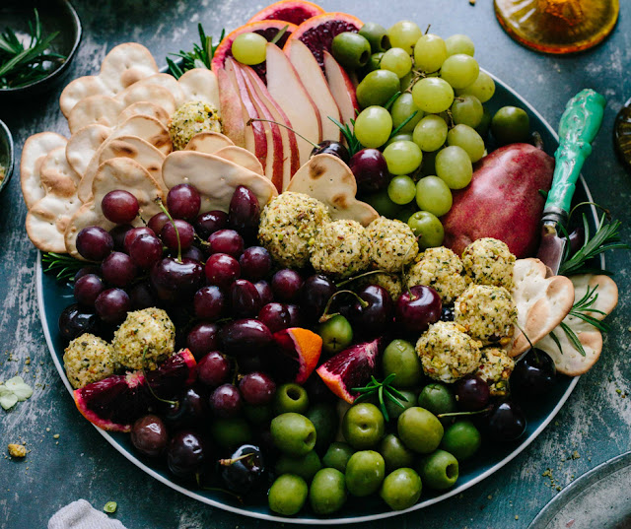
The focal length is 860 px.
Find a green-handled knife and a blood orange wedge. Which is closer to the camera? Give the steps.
Green-handled knife: pixel (569, 169), depth ≈ 49.4 cm
Blood orange wedge: pixel (133, 392), depth ≈ 44.0 cm
Compare the depths: 44.0 < 49.4
Closer: blood orange wedge
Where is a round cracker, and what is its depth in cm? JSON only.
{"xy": [214, 178], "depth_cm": 46.5}
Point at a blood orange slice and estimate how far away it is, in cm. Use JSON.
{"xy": [250, 29], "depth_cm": 51.7}
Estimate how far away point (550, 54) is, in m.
0.574
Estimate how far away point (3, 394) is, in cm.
49.5
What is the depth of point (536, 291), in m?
0.463
